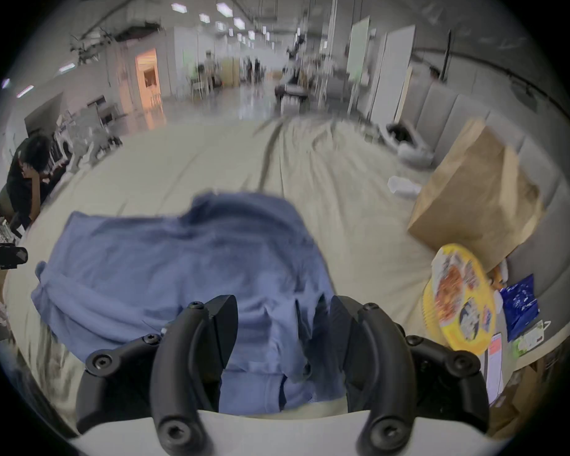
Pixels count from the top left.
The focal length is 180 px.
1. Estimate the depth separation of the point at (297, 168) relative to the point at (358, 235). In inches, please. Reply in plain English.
The distance from the camera to the point at (297, 168) minus the distance to the point at (358, 235) comes out to 4.6 inches.
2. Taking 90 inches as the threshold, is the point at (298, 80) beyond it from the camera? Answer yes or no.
Yes.
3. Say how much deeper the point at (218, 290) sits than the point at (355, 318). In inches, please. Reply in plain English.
Along the depth axis, the point at (218, 290) lies beyond the point at (355, 318) by 5.1 inches.
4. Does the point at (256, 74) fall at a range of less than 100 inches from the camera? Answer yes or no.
No.
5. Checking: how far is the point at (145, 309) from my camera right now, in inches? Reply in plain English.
The range from the camera to the point at (145, 309) is 6.8 inches.
